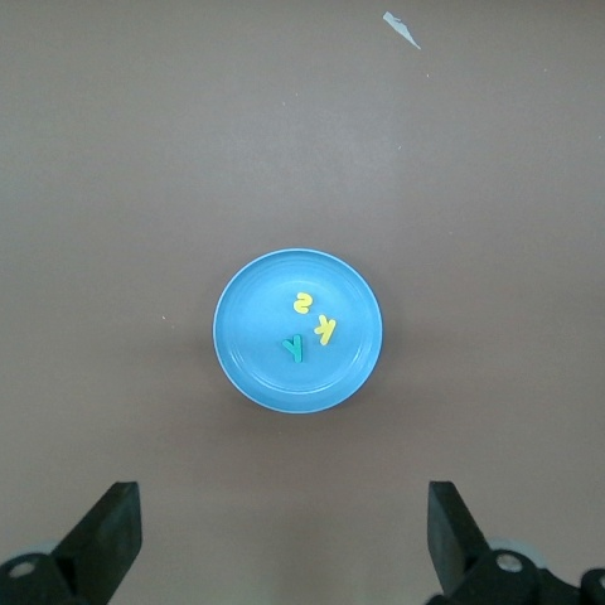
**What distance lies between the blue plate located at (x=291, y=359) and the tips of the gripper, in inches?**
17.0in

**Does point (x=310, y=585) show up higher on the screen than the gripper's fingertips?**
no

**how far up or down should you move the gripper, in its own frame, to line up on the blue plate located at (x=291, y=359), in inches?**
1.5in down

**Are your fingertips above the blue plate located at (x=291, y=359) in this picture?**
no

